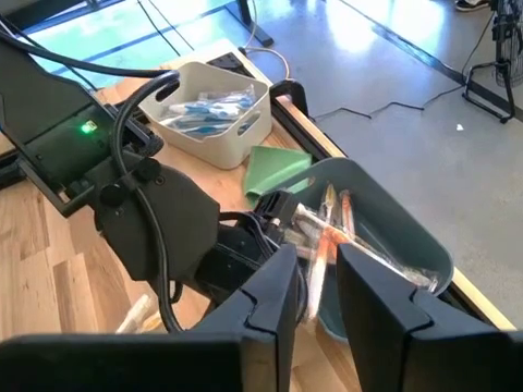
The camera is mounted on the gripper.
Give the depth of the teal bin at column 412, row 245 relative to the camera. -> 0.37 m
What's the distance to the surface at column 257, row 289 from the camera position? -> 0.07 m
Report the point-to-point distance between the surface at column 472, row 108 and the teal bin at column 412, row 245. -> 1.67 m
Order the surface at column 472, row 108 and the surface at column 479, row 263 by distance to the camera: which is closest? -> The surface at column 479, row 263
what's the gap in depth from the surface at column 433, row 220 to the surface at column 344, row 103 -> 0.53 m
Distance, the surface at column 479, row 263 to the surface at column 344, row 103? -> 1.06 m
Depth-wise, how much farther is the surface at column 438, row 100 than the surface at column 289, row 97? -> 1.14 m
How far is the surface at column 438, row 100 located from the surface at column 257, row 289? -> 2.00 m
